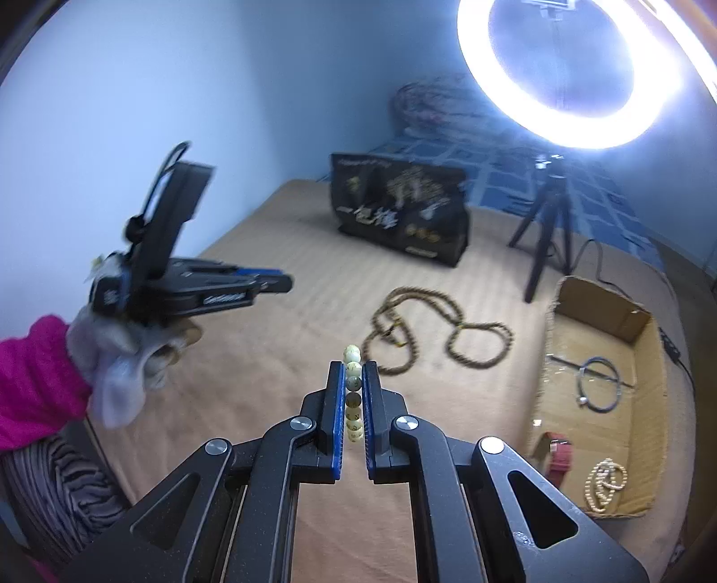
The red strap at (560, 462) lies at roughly 13 centimetres from the camera.
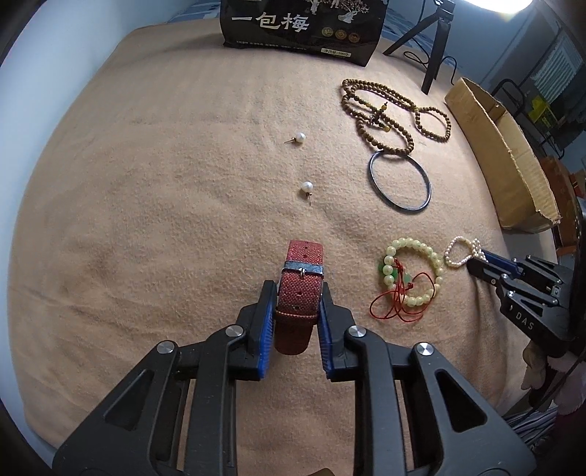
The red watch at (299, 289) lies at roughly 10 centimetres from the camera.
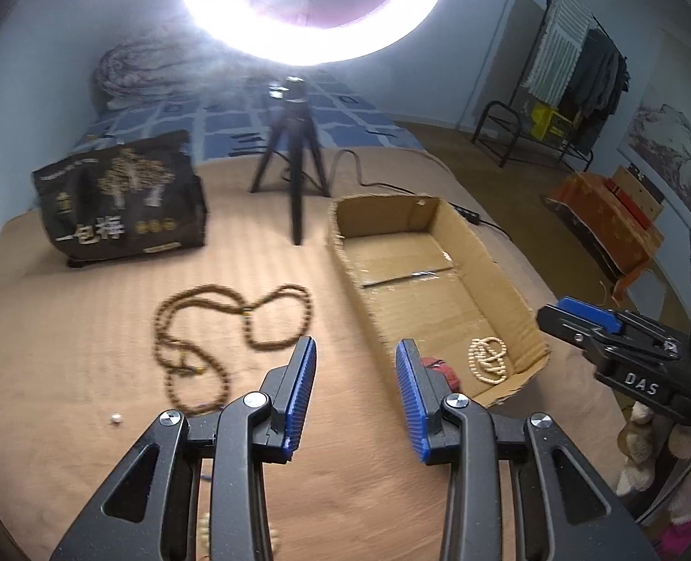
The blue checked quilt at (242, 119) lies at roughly 62 centimetres from the camera.
